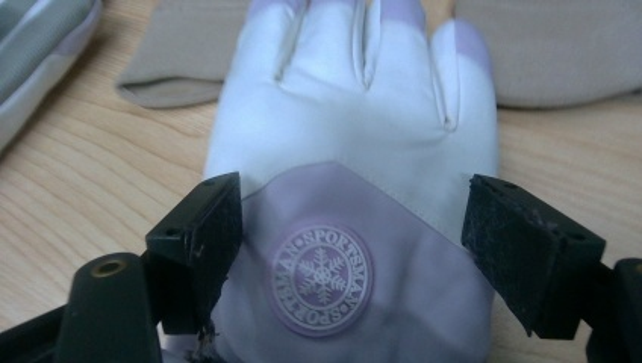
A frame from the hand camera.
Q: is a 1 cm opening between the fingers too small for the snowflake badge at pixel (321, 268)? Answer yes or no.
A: yes
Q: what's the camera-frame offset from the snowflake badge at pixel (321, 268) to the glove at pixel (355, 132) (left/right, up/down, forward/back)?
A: 1.0 cm right, 3.6 cm up, 2.3 cm forward
